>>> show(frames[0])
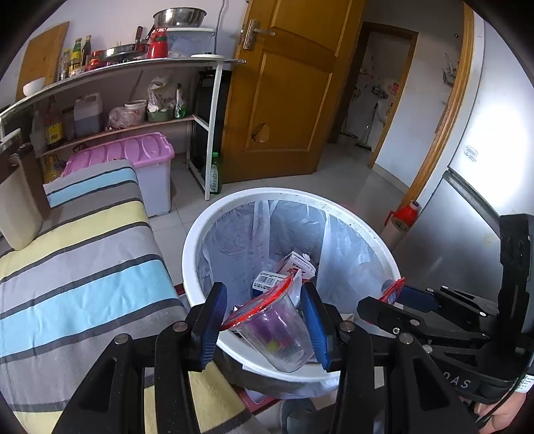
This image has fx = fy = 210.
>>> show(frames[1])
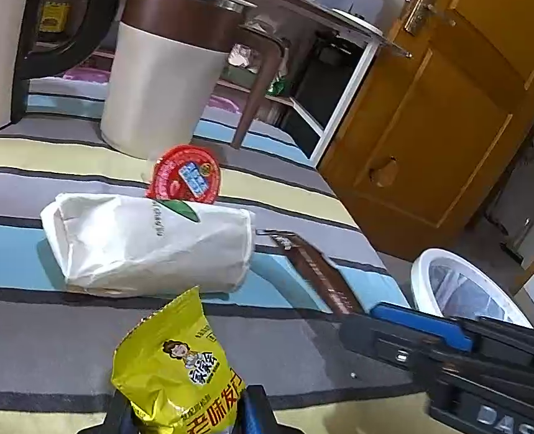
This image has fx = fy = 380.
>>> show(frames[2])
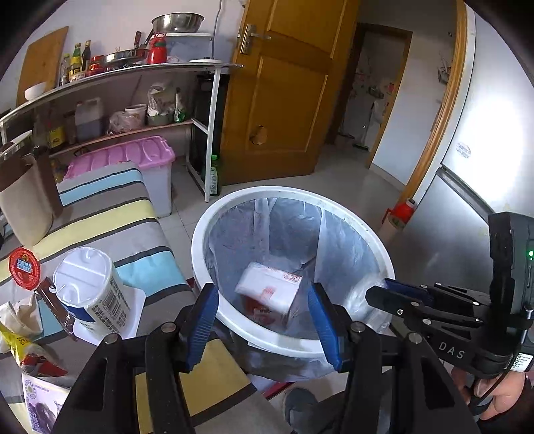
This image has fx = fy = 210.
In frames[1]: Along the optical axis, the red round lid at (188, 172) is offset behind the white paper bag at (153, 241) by 7.3 cm.
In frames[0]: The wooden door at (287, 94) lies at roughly 97.8 cm from the camera.
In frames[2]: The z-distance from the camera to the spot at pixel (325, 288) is 32.2 cm.
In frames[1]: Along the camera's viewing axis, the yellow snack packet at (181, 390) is 9.2 cm out.
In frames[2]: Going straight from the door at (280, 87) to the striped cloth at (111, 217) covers 113.9 cm.
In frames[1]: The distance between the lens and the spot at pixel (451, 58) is 111.5 cm.
